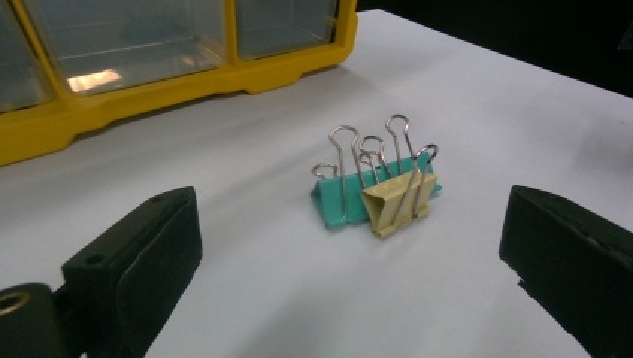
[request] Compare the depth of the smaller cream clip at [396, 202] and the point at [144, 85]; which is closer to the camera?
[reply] the smaller cream clip at [396, 202]
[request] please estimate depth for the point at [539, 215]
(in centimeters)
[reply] 7.7cm
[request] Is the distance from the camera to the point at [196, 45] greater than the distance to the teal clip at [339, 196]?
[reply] yes
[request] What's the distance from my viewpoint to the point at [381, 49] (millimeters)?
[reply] 411mm
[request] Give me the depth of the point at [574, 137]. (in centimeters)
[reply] 29.9cm
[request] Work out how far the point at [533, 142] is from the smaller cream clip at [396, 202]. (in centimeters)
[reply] 18.9cm
